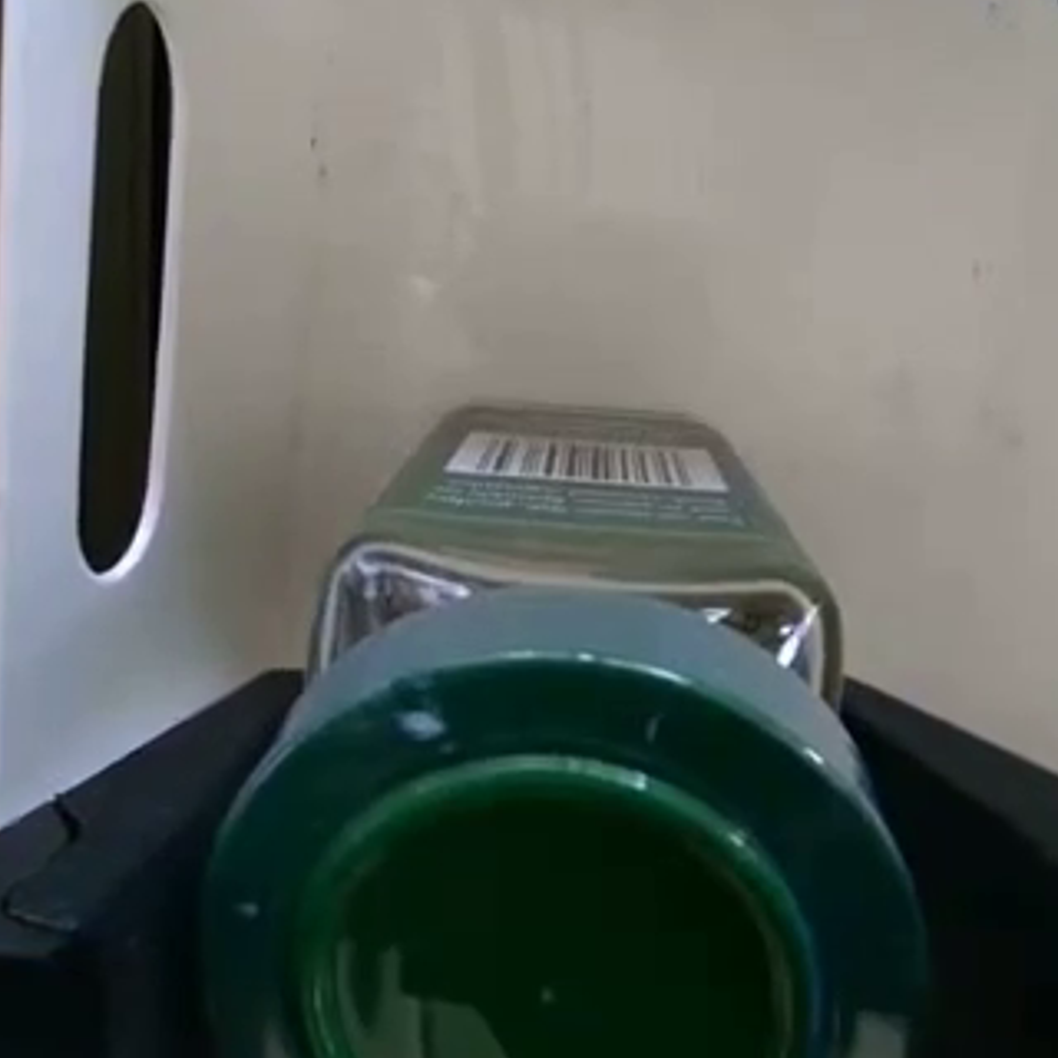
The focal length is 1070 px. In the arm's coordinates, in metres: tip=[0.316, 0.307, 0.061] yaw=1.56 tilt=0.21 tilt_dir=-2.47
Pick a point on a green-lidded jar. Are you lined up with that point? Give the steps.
Green-lidded jar: pixel (563, 917)
Going straight down, the gripper lands at: (551, 720)
Error right in the picture: about 0.003 m
Error up in the picture: about 0.005 m (measured in the arm's xy plane; from this camera angle, the point appears below the landing spot)
Picture right, in the arm's axes = (cos(yaw), sin(yaw)) = (cos(1.56), sin(1.56)) = (0.011, 1.000)
Picture up, in the arm's axes = (-sin(yaw), cos(yaw)) = (-1.000, 0.011)
Move = error right * picture right + error up * picture up = 0.003 * (0.011, 1.000) + 0.005 * (-1.000, 0.011) = (-0.005, 0.003) m
Target = tip + move = (0.316, 0.307) + (-0.005, 0.003) = (0.311, 0.310) m
Distance to move = sqrt((-0.005)^2 + 0.003^2) = 0.006 m
Lined up (within 0.02 m)? 0.006 < 0.02, so yes
